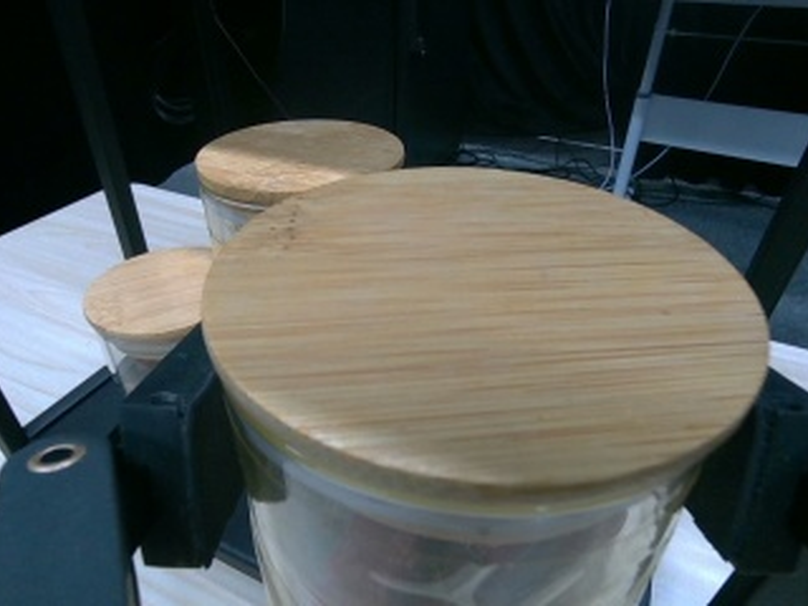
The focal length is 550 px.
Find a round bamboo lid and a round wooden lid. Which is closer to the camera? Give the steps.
Round bamboo lid: pixel (145, 296), depth ≈ 22.3 cm
Round wooden lid: pixel (486, 339), depth ≈ 6.6 cm
Depths: 6.6 < 22.3
Closer to the camera: round wooden lid
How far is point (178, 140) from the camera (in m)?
1.61
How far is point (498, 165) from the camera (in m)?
2.12
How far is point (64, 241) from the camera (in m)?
0.47
